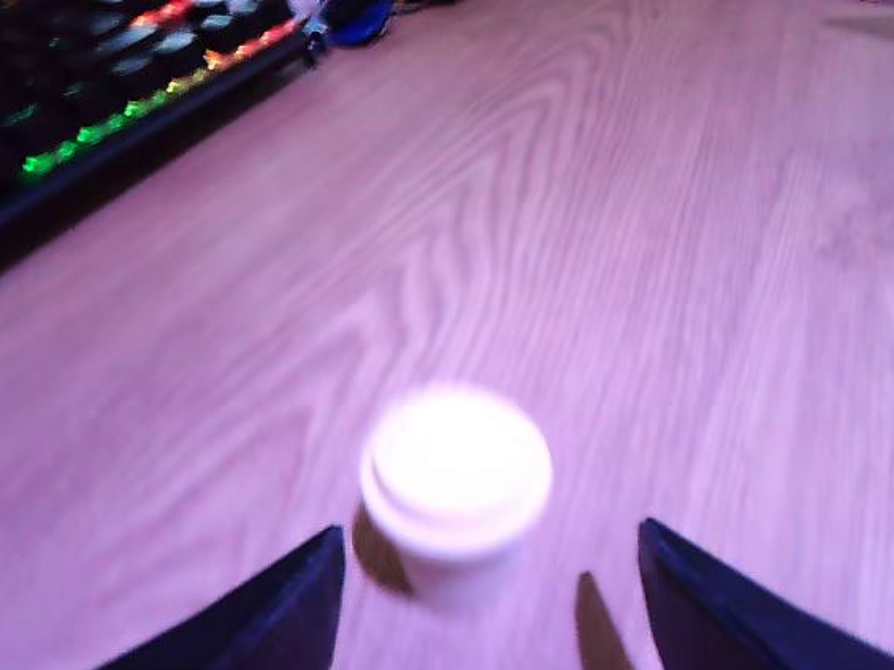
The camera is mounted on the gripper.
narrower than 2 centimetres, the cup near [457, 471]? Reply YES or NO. NO
